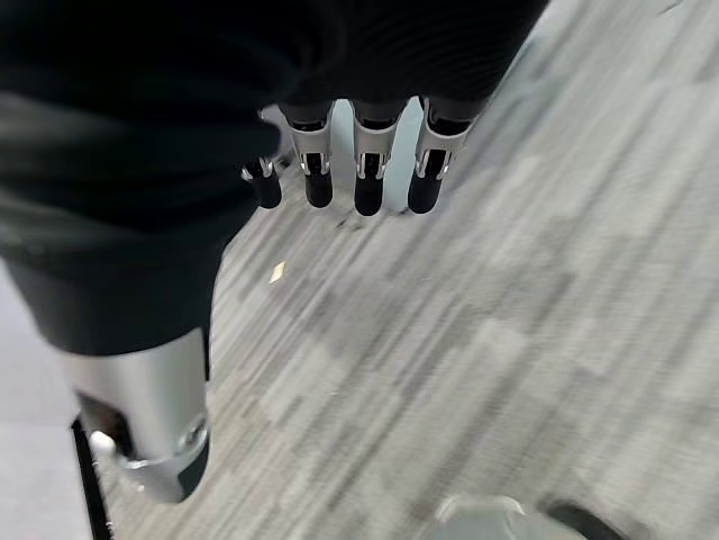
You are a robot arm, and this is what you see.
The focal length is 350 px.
<question>How far back from the lens is pixel (220,367) in centimetres?</question>
<answer>100.8</answer>
<question>How far back from the lens is pixel (569,397) in centimetres?</question>
<answer>56.4</answer>
<question>How far back from the lens is pixel (33,488) in centimetres?</question>
<answer>89.9</answer>
<question>How far back from the lens is pixel (329,105) in centimetres?</question>
<answer>12.5</answer>
<question>How far back from the lens is pixel (617,223) in centimetres?</question>
<answer>62.2</answer>
<question>How far back from the lens is pixel (579,126) in centimetres?</question>
<answer>72.3</answer>
<question>What depth does the camera see pixel (306,518) at in centimetres?</question>
<answer>71.9</answer>
<question>how far apart pixel (306,518) and pixel (329,105)
[centimetres]</question>
<answer>80.0</answer>
